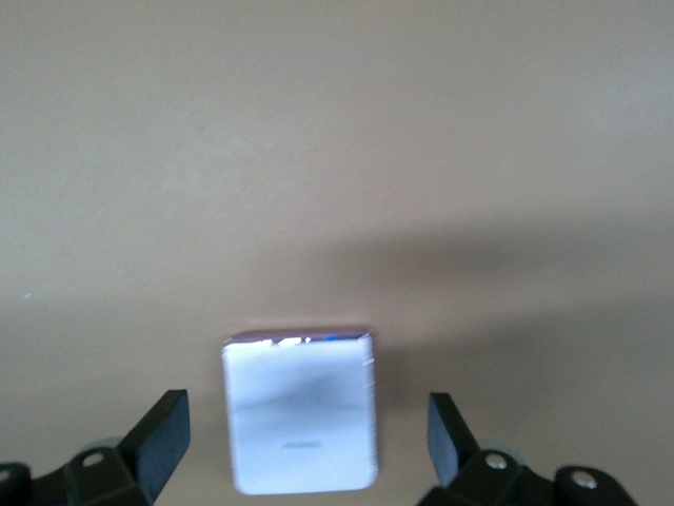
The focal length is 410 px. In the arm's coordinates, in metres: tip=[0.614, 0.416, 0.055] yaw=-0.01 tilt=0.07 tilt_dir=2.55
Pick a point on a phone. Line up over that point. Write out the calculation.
Phone: pixel (298, 385)
Going straight down, the gripper lands at: (322, 366)
Gap right in the image ≈ -0.013 m
Gap up in the image ≈ -0.009 m
Image right, in the arm's axes = (cos(yaw), sin(yaw)) = (cos(-0.01), sin(-0.01)) = (1.000, -0.010)
Image up, in the arm's axes = (-sin(yaw), cos(yaw)) = (0.010, 1.000)
Move = gap right × image right + gap up × image up = -0.013 × (1.000, -0.010) + (-0.009) × (0.010, 1.000) = (-0.013, -0.009) m
Target = tip + move = (0.614, 0.416) + (-0.013, -0.009) = (0.601, 0.407) m
Distance to move = √((-0.013)² + (-0.009)²) = 0.016 m
Lined up to begin with (within 0.02 m)? 0.016 < 0.02, so yes
